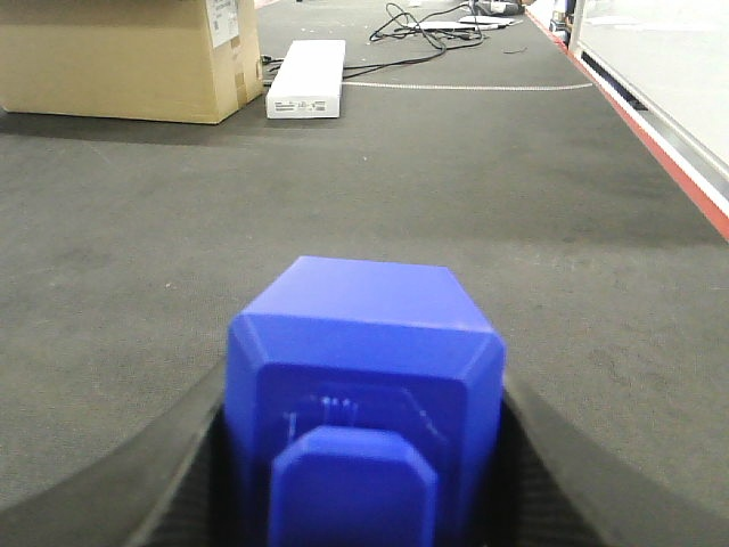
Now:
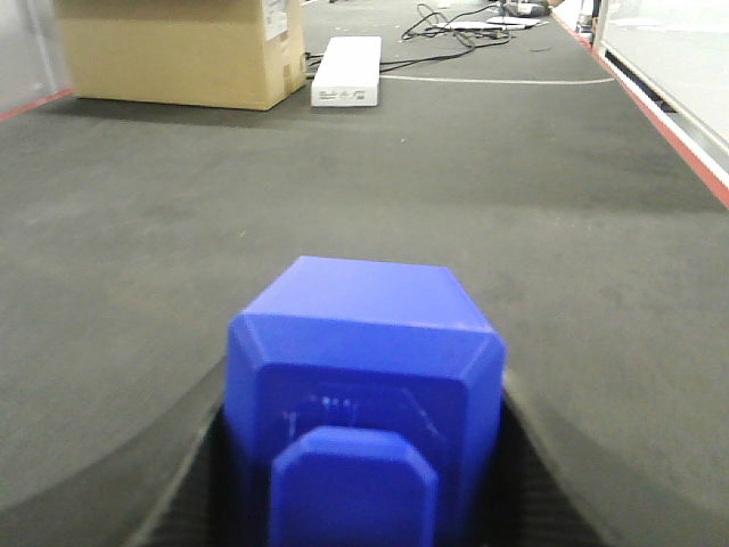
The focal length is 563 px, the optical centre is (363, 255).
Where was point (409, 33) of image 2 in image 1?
[377, 34]
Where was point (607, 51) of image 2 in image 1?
[584, 53]
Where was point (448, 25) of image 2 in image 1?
[418, 25]
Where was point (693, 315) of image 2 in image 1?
[699, 386]
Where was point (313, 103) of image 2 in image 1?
[269, 115]
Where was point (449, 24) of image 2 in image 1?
[419, 24]
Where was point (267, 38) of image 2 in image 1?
[214, 45]
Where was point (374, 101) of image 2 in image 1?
[335, 113]
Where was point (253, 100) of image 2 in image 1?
[201, 113]
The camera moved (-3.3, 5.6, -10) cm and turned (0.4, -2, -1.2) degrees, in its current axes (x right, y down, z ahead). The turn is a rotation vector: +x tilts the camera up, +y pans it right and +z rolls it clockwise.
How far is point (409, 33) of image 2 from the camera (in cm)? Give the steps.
In image 1: (377, 34)
Lens distortion: small
Corrected for the turn = (377, 34) rotated by (-0.4, 2, 1.2) degrees = (401, 39)
Shift in x = 401 − 409 = -8 px, too small to triangulate
Depth ≈ 205.9 cm
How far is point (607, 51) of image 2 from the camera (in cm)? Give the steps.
In image 1: (584, 53)
Lens distortion: small
Corrected for the turn = (584, 53) rotated by (-0.4, 2, 1.2) degrees = (611, 59)
Shift in y = 59 − 51 = 8 px, too small to triangulate
Depth ≈ 169.1 cm
